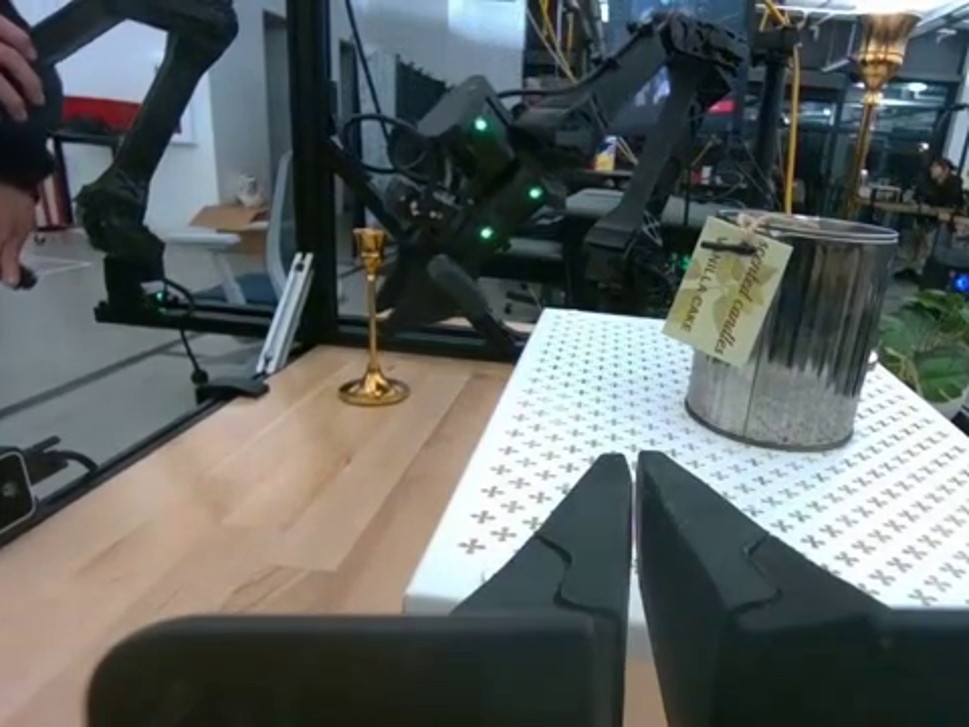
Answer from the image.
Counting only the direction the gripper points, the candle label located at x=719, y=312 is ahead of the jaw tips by 15.2 cm.
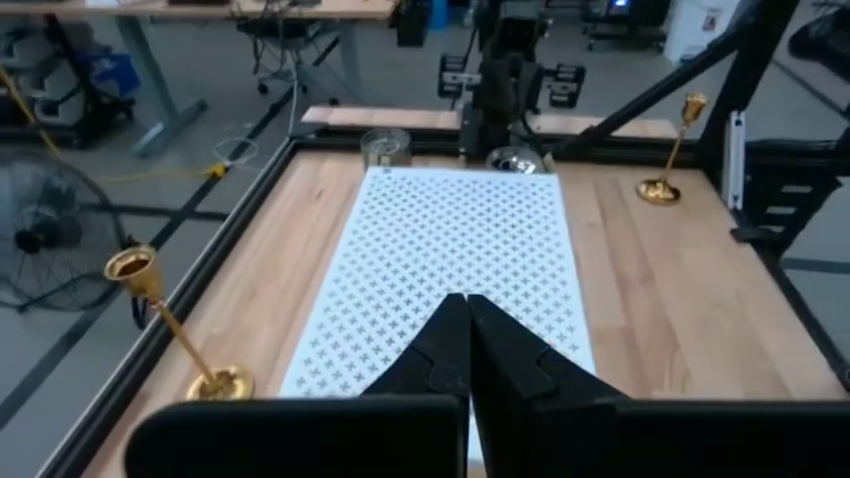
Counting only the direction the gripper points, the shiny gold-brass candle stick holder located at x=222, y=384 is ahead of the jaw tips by 26.3 cm.
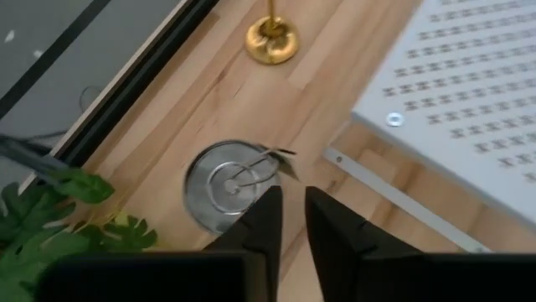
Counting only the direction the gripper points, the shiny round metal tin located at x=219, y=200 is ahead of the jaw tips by 9.0 cm.
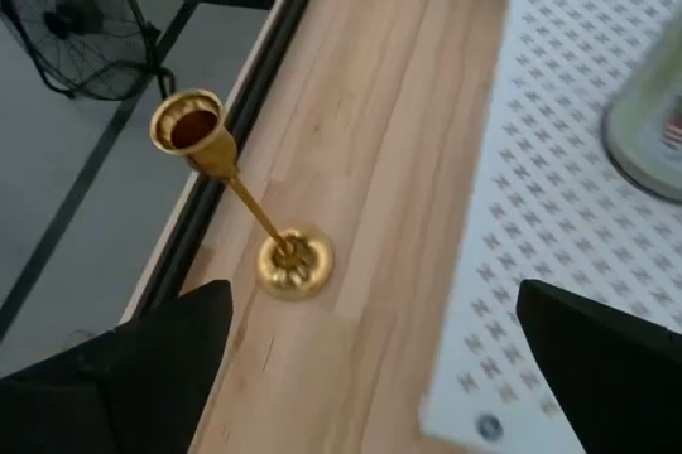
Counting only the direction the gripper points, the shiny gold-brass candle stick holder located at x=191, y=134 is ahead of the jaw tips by 9.0 cm.
